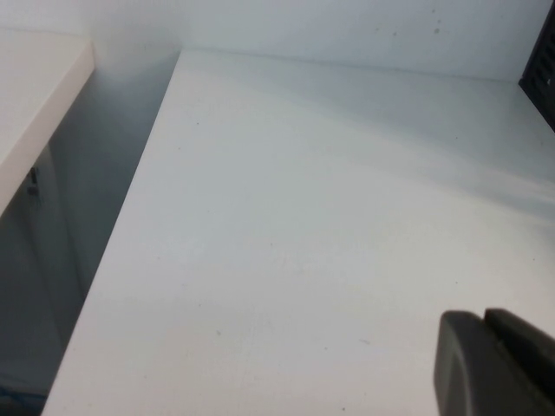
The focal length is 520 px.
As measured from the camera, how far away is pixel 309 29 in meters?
0.550

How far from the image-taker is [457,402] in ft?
0.316

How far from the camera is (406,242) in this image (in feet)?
1.191

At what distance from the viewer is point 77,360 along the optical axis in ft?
0.869

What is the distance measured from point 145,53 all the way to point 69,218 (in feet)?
0.930

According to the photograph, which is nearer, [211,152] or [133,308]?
[133,308]

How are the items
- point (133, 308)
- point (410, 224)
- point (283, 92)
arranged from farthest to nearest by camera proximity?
point (283, 92) → point (410, 224) → point (133, 308)

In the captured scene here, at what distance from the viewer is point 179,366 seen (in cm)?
26.9

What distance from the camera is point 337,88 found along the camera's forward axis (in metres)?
0.532

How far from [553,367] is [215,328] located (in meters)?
0.221

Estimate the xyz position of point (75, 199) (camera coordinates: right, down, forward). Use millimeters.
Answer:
(-270, -21, 714)

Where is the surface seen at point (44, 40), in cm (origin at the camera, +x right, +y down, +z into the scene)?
(-23.8, -18.2, 54.8)

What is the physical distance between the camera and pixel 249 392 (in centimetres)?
26.2

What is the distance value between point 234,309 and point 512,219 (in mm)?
228

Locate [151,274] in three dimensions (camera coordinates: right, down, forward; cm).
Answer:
(-7.4, 3.6, 31.5)

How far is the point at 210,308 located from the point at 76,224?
0.506m

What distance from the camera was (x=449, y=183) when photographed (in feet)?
1.390

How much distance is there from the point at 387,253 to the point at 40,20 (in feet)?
1.462

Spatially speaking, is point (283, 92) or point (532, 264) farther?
point (283, 92)

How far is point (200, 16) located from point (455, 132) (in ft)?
0.925

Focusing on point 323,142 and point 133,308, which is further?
point 323,142

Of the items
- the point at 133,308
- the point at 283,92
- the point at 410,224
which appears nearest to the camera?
the point at 133,308

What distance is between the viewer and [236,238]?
347mm
